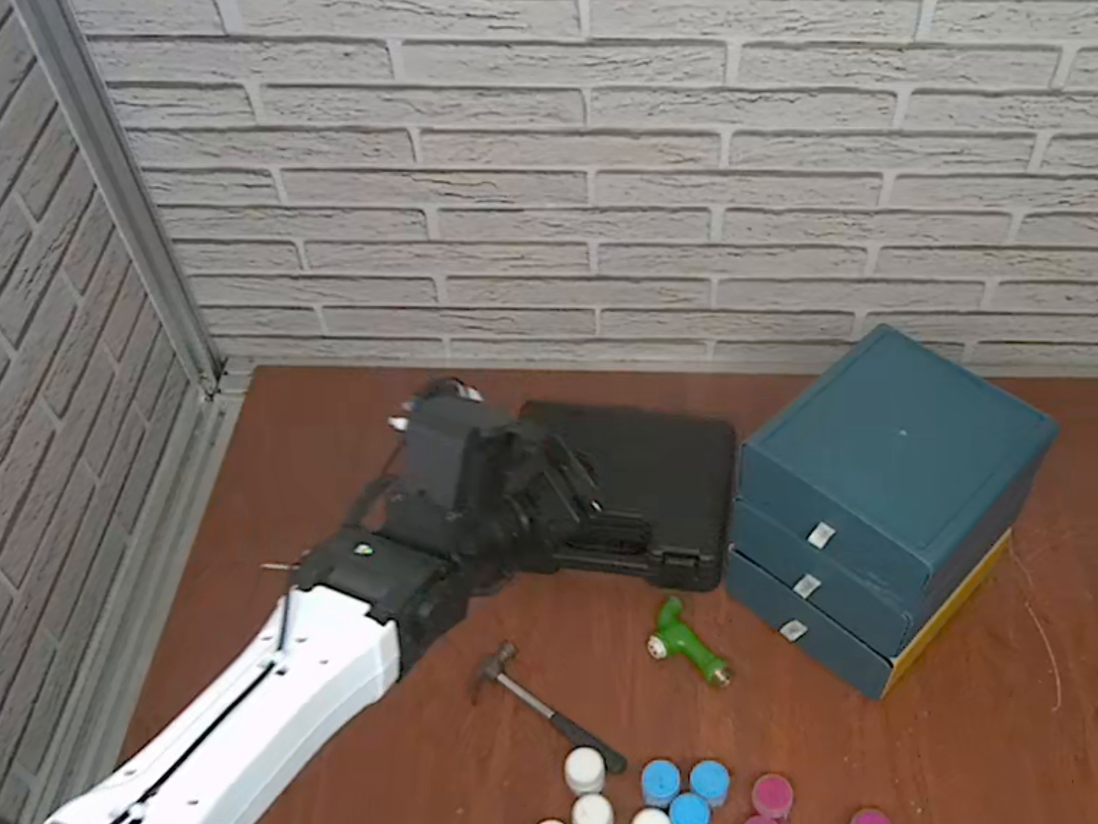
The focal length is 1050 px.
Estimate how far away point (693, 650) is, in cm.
98.9
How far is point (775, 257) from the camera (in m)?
1.149
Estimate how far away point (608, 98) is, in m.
1.007
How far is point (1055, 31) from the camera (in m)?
0.946
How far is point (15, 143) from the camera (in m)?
0.900
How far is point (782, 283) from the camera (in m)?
1.184
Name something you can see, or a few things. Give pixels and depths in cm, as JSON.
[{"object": "black plastic tool case", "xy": [582, 487], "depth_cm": 74.9}]
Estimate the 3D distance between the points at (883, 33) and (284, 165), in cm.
60.3
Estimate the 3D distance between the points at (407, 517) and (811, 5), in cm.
60.9
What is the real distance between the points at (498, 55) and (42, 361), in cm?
50.0
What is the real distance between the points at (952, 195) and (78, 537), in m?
0.939
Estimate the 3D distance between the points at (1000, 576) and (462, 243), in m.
0.665
